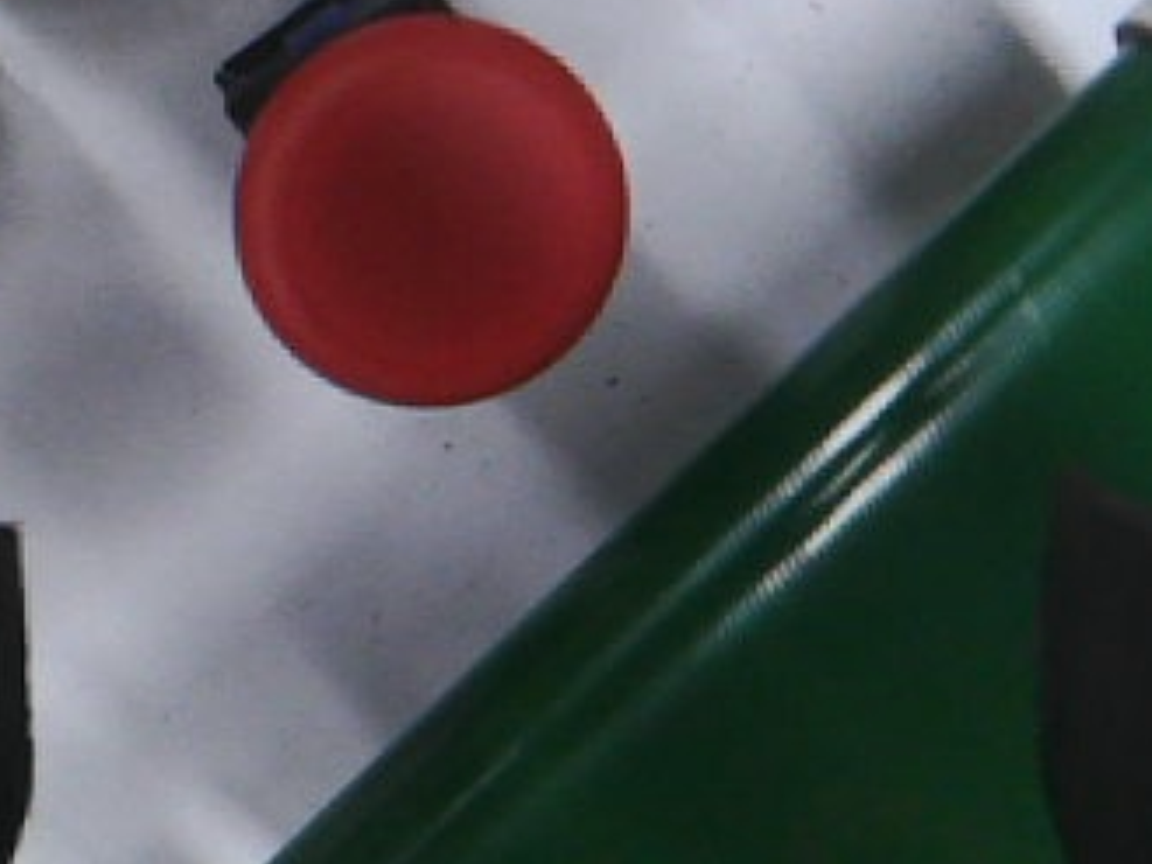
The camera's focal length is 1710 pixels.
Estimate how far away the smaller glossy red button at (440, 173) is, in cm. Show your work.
True span ≈ 3.9 cm
Edge pixels: (255, 310), (577, 74)
Span in pixels = √((577 − 255)² + (310 − 74)²) = 399 px
Depth = focal length × true span / span in pixels = 1710 × 3.9 / 399 = 16.7 cm
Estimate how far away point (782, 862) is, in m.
0.190
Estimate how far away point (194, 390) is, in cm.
24.0
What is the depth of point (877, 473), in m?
0.184
